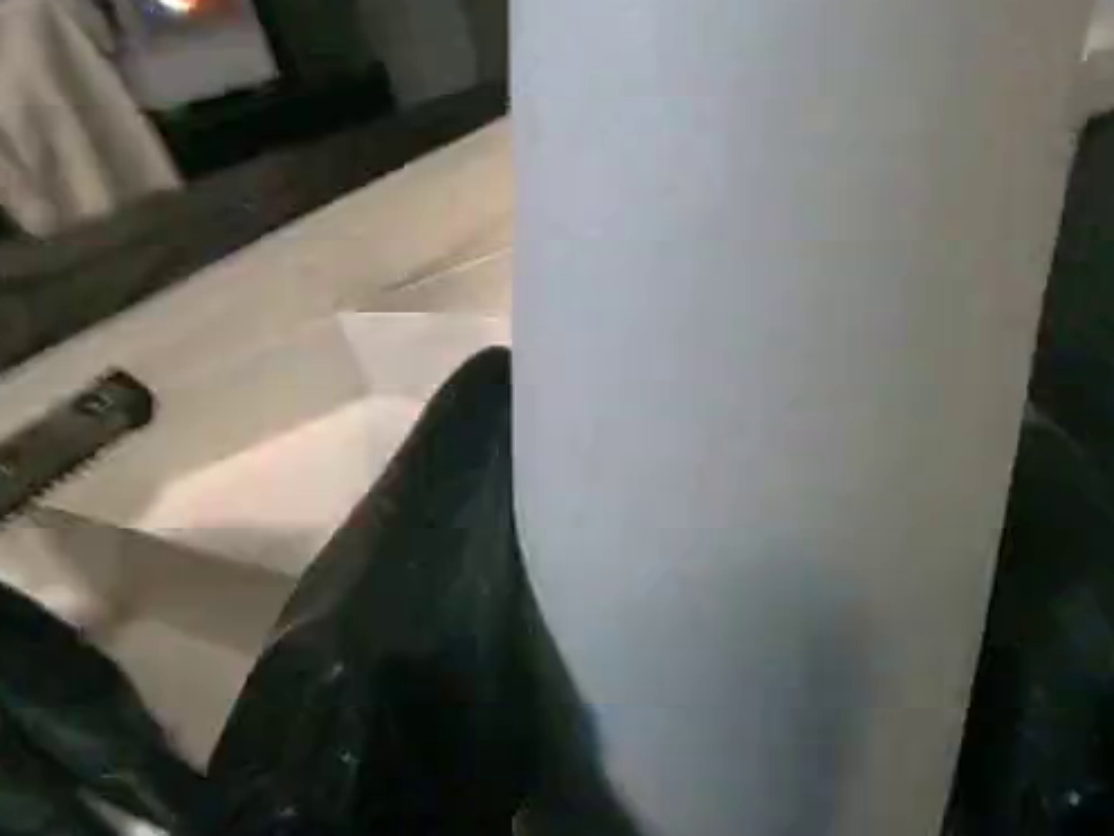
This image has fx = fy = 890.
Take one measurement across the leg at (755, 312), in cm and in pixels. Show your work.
True span ≈ 3.7 cm
Edge pixels: (513, 312), (1038, 312)
Span in pixels = 1038 - 513 = 525 px
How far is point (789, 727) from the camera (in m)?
0.066
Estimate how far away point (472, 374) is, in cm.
8.3
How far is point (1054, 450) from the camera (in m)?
0.078
